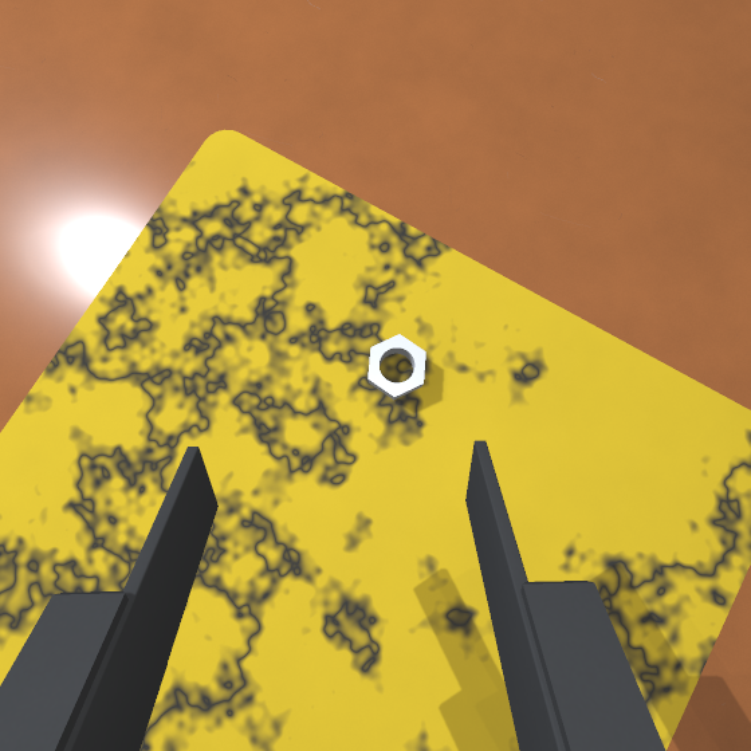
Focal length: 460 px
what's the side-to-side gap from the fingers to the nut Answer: right: 1.0 inches
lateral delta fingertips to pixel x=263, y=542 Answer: left: 1.6 inches
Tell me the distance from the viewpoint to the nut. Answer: 8.4 inches
